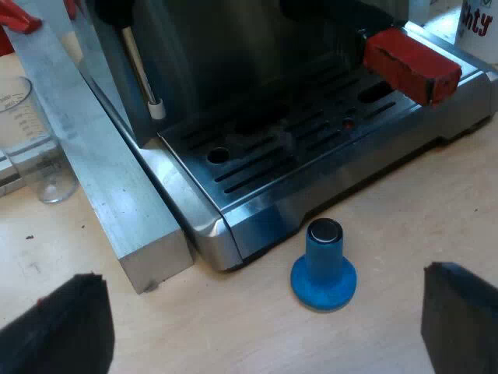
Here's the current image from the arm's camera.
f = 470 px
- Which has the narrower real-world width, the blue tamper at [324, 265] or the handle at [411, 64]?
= handle
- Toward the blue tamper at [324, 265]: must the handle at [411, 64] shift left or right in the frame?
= left
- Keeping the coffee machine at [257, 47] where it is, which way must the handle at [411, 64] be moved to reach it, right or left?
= left
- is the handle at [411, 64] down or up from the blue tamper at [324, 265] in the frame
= up
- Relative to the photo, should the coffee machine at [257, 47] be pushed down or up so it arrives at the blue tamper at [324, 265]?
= down
